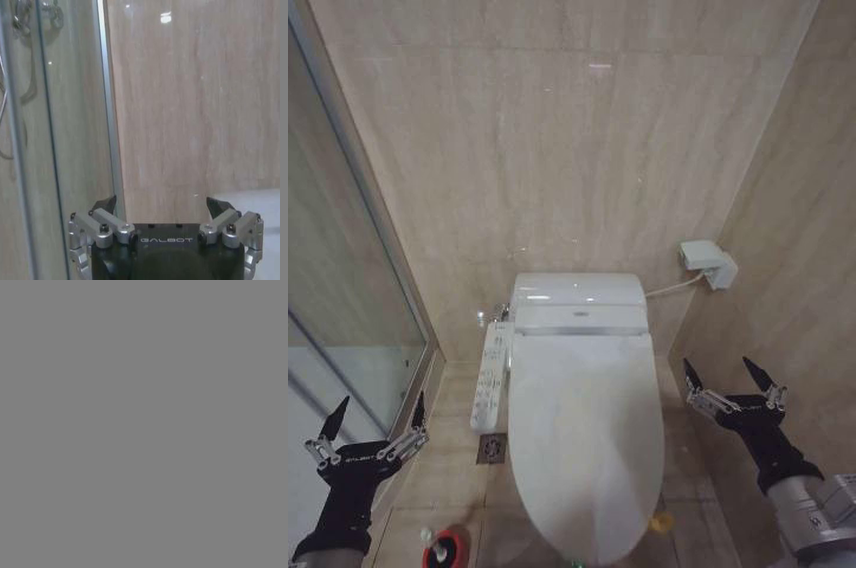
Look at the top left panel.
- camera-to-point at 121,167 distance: 86 cm
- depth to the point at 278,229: 47 cm
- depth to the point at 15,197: 96 cm
